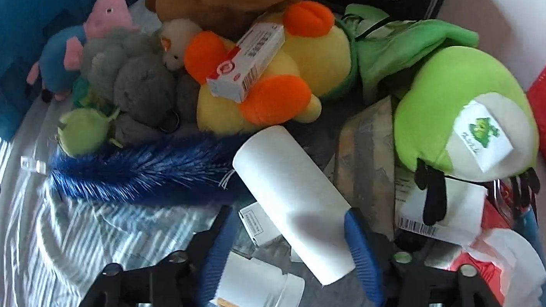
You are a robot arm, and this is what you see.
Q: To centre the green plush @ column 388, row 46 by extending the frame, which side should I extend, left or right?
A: right
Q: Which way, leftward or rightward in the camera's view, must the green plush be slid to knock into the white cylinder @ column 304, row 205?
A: leftward
